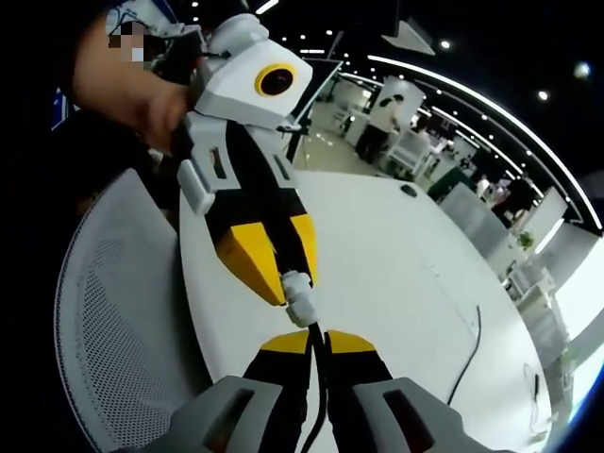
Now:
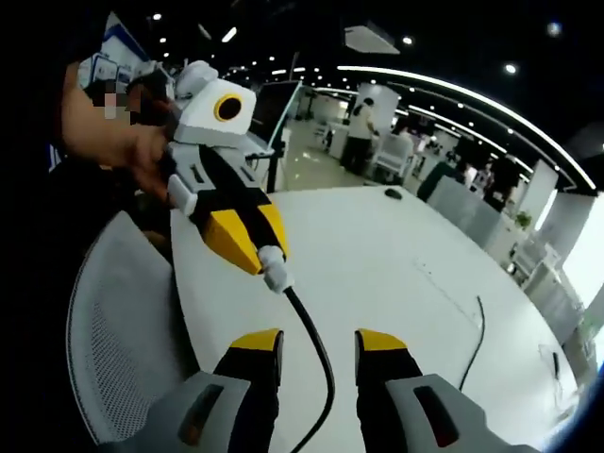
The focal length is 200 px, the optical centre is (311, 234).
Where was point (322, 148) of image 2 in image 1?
[338, 132]
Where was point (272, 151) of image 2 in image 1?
[298, 127]
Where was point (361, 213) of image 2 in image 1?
[378, 205]
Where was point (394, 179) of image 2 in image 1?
[406, 175]
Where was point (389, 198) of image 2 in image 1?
[404, 195]
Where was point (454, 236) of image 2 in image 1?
[461, 244]
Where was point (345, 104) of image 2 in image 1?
[368, 93]
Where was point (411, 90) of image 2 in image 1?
[438, 92]
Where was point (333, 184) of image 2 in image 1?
[345, 169]
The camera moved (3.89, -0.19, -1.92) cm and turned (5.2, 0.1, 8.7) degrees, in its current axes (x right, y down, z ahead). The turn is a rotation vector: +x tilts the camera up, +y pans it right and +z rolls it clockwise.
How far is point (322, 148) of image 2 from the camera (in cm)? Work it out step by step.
Same point in image 1: (338, 132)
Lens distortion: too large to triangulate
Depth ~ 426.0 cm
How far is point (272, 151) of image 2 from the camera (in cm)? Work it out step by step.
Same point in image 1: (298, 127)
Lens distortion: too large to triangulate
Depth ~ 57.1 cm
